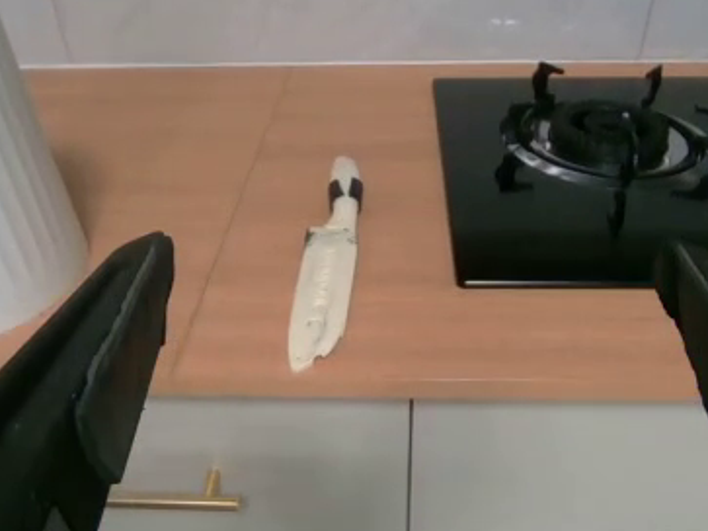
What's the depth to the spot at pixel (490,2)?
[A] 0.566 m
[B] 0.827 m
B

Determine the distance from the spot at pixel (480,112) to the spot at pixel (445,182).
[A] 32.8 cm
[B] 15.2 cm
B

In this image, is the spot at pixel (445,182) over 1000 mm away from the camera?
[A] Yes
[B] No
B

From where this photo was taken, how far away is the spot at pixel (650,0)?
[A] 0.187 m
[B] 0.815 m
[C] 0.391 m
B

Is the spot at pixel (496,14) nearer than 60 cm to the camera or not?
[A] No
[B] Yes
A

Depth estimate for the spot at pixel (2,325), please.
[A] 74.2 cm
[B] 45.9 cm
B

